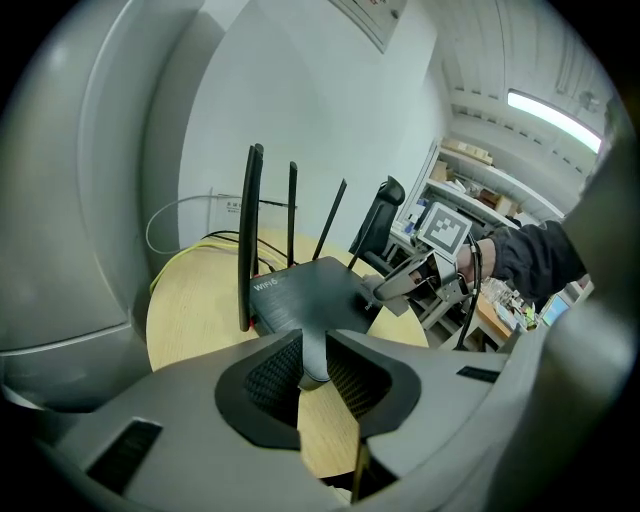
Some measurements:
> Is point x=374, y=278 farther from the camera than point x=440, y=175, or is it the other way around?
point x=440, y=175
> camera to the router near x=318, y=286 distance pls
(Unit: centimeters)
27.0 cm
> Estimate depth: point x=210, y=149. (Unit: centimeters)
31.0 cm
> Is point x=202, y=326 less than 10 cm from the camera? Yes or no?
no
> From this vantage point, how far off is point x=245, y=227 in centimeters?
12.1 cm
